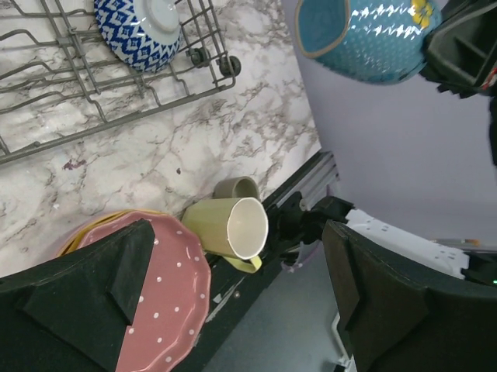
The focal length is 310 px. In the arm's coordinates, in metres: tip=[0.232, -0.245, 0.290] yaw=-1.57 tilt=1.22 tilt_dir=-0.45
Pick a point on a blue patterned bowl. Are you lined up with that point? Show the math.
Blue patterned bowl: pixel (140, 30)
Where the gripper would land if lowered vertically: (48, 228)
Offset right in the image ≈ 0.059 m
Offset up in the image ≈ 0.236 m
Image right, in the arm's axes = (cos(yaw), sin(yaw)) = (cos(-1.57), sin(-1.57)) = (0.001, -1.000)
Image up, in the arm's axes = (-sin(yaw), cos(yaw)) = (1.000, 0.001)
Move = offset right · image right + offset up · image up = 0.059 · (0.001, -1.000) + 0.236 · (1.000, 0.001) = (0.236, -0.059) m
Target = tip + move = (0.232, -0.245) + (0.236, -0.059) = (0.468, -0.304) m
Length of the move = √(0.236² + (-0.059)²) = 0.243 m
Lined up (within 0.02 m)? 0.243 ≥ 0.02, so no
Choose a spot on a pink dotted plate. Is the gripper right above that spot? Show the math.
Pink dotted plate: pixel (173, 305)
Where the gripper would land if lowered vertically: (48, 228)
Offset right in the image ≈ 0.133 m
Offset up in the image ≈ -0.096 m
Image right, in the arm's axes = (cos(yaw), sin(yaw)) = (cos(-1.57), sin(-1.57)) = (0.001, -1.000)
Image up, in the arm's axes = (-sin(yaw), cos(yaw)) = (1.000, 0.001)
Move = offset right · image right + offset up · image up = 0.133 · (0.001, -1.000) + (-0.096) · (1.000, 0.001) = (-0.096, -0.133) m
Target = tip + move = (0.232, -0.245) + (-0.096, -0.133) = (0.136, -0.378) m
Length of the move = √((-0.096)² + (-0.133)²) = 0.164 m
Lined up (within 0.02 m)? 0.164 ≥ 0.02, so no
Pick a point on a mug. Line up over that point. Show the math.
Mug: pixel (241, 186)
Where the gripper would land if lowered vertically: (48, 228)
Offset right in the image ≈ 0.262 m
Offset up in the image ≈ 0.072 m
Image right, in the arm's axes = (cos(yaw), sin(yaw)) = (cos(-1.57), sin(-1.57)) = (0.001, -1.000)
Image up, in the arm's axes = (-sin(yaw), cos(yaw)) = (1.000, 0.001)
Move = offset right · image right + offset up · image up = 0.262 · (0.001, -1.000) + 0.072 · (1.000, 0.001) = (0.072, -0.262) m
Target = tip + move = (0.232, -0.245) + (0.072, -0.262) = (0.304, -0.507) m
Length of the move = √(0.072² + (-0.262)²) = 0.272 m
Lined up before the move (within 0.02 m)? 0.272 ≥ 0.02, so no
